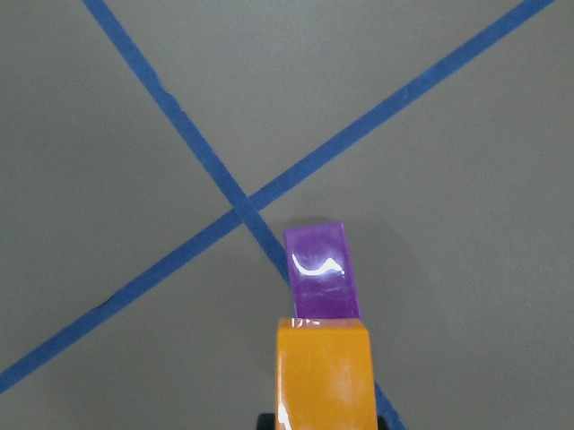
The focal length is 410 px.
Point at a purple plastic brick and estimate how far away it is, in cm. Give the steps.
Position in the image: (321, 277)
Opposite edges: (289, 279), (351, 268)
Size in pixels = sqrt((351 - 289)**2 + (279 - 268)**2) = 63 px
Actual size ~ 3.2 cm
Distance from the camera = focal length * actual size / size in pixels = 410 * 3.2 / 63 = 20.8 cm
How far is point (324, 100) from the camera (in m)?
0.23
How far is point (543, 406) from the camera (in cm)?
22.4
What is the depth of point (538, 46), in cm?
22.7
